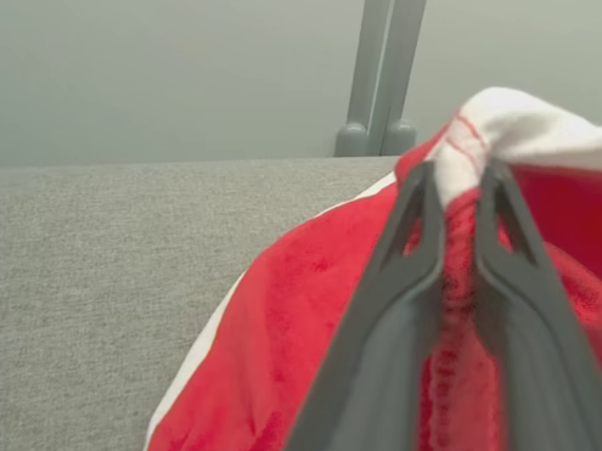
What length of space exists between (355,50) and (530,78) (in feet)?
0.86

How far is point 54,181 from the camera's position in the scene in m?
0.38

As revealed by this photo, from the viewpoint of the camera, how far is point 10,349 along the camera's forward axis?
0.857ft

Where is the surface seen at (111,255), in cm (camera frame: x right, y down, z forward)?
(-8.8, 1.3, 31.4)

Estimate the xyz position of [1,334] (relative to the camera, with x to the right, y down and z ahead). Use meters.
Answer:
(-0.114, 0.041, 0.267)

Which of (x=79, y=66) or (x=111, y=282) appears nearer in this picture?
(x=111, y=282)

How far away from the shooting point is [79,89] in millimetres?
664

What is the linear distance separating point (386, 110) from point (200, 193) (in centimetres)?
44.2

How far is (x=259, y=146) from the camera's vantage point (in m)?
0.75

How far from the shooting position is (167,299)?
11.34 inches

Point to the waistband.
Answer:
(459, 298)

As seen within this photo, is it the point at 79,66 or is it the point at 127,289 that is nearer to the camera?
the point at 127,289

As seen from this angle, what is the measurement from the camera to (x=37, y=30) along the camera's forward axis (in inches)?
24.47

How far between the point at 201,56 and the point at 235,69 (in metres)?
0.04

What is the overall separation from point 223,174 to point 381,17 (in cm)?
38.1

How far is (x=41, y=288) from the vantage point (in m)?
0.29

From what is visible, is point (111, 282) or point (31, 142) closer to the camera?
point (111, 282)

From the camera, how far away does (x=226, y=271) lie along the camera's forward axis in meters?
0.31
